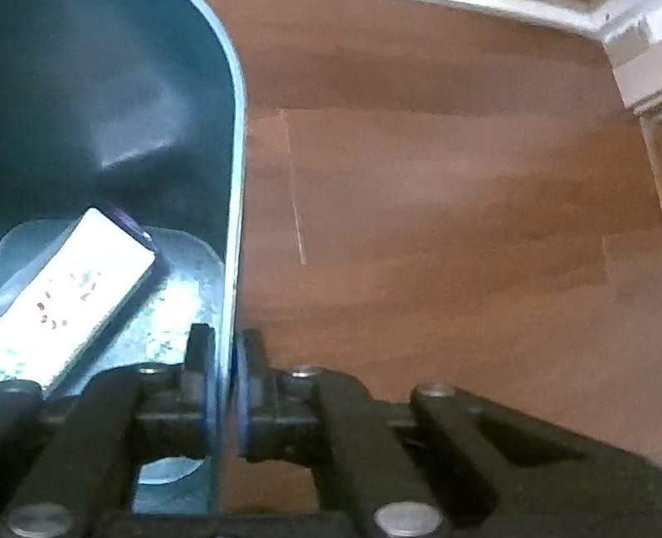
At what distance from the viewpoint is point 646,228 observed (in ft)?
2.287

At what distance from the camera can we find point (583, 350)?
2.007 feet

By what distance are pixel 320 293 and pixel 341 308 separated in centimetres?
2.2

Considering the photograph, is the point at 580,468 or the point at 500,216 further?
the point at 500,216

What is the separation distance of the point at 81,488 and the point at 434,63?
58.4cm

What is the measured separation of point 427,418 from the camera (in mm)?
89

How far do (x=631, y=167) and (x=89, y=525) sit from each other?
2.549 feet

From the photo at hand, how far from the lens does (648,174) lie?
719 mm

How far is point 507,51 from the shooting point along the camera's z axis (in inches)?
25.05

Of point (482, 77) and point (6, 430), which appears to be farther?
point (482, 77)

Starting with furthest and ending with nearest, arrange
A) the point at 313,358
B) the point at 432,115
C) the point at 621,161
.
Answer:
the point at 621,161 → the point at 432,115 → the point at 313,358

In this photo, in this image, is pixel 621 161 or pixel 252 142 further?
pixel 621 161

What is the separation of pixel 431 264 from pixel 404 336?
0.228ft

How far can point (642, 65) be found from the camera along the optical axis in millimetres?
684

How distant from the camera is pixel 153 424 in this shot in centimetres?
8.9

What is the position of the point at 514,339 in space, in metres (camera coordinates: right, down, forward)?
(0.176, 0.069, 0.570)

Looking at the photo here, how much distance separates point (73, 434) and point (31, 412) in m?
0.011

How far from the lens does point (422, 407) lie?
0.092 m

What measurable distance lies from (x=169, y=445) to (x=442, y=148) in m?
0.513

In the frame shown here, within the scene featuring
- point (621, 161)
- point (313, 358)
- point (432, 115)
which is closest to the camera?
point (313, 358)

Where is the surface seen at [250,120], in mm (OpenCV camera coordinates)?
(-64, -120, 487)

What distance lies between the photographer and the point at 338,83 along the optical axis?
0.529 m

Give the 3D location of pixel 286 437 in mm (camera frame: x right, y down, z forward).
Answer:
(-6, 26, 93)
